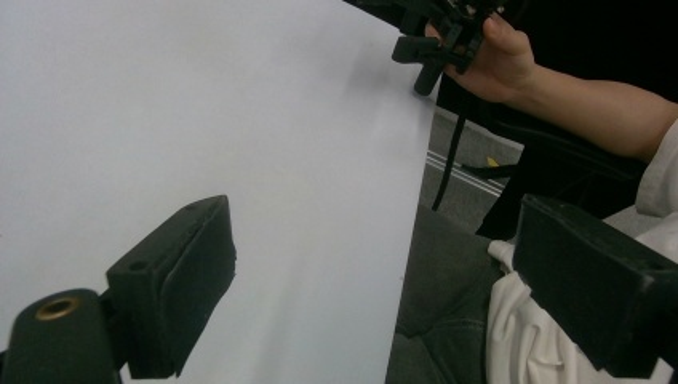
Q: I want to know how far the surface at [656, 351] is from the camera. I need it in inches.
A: Looks like 2.6 in.
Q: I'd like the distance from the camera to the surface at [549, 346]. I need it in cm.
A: I'd estimate 31.1 cm.
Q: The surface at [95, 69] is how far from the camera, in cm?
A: It's 29.2 cm away.
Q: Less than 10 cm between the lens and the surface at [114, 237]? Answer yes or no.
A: No
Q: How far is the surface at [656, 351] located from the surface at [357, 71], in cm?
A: About 40.6 cm, straight-line.
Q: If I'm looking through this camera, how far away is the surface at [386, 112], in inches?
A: 15.8 in.
